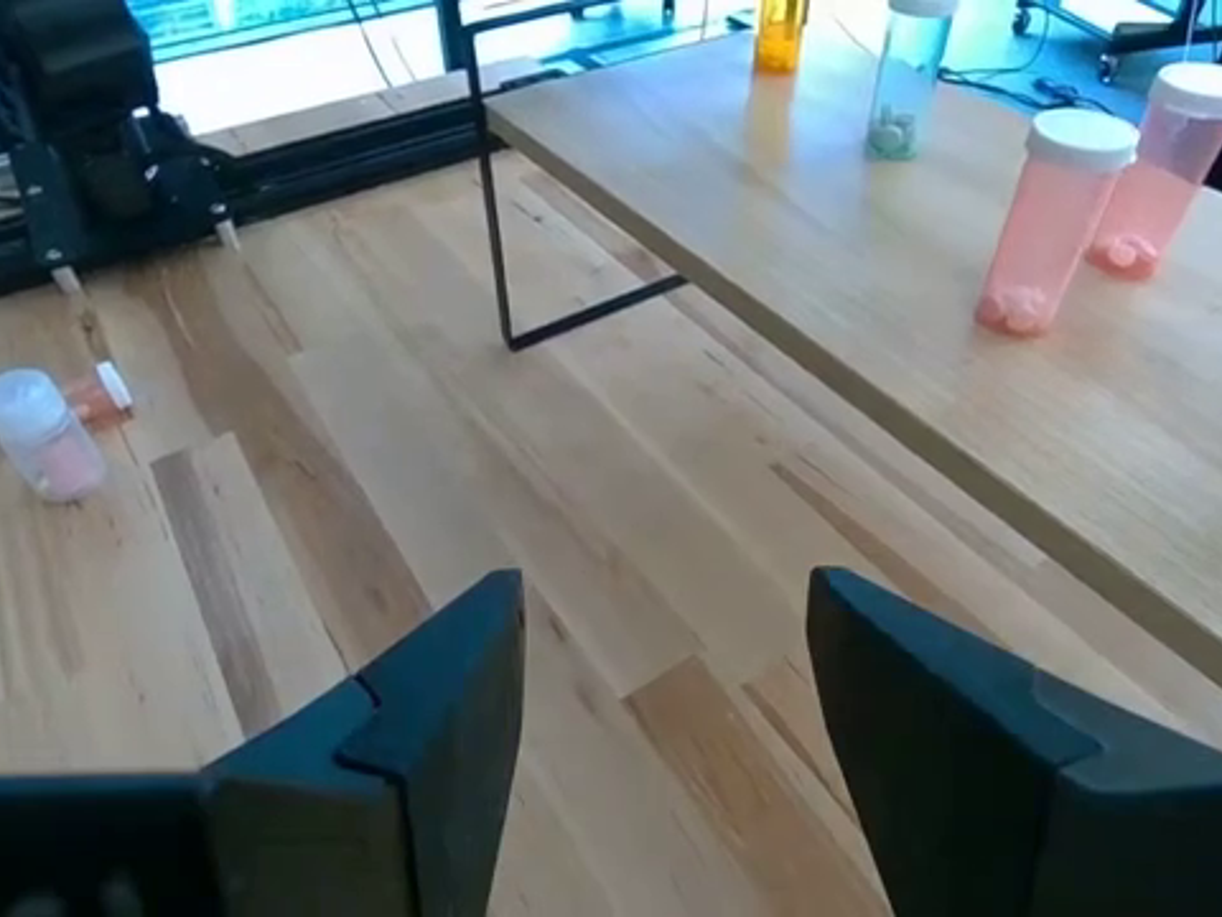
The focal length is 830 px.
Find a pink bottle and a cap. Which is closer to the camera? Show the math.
Pink bottle: at (1080, 141), depth ≈ 21.3 cm
Cap: at (21, 406), depth ≈ 37.9 cm
Comparison: 21.3 < 37.9
Closer to the camera: pink bottle
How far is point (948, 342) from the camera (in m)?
0.253
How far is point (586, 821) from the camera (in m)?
0.296
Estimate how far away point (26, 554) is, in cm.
38.8
